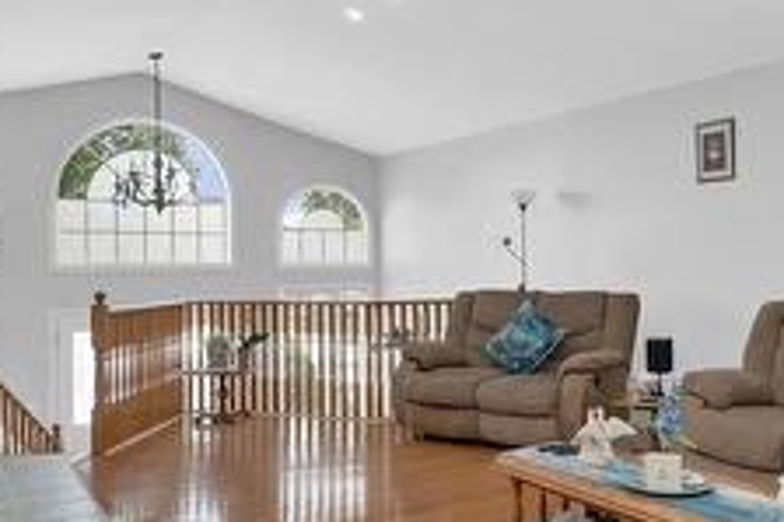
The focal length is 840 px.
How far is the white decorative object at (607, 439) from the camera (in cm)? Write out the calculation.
Edges: (616, 416), (588, 462)
Actual size: about 20.2 cm
Apparent size = sqrt((616 - 588)^2 + (462 - 416)^2) = 54 px
Depth = focal length * actual size / apparent size = 840 * 20.2 / 54 = 314.2 cm
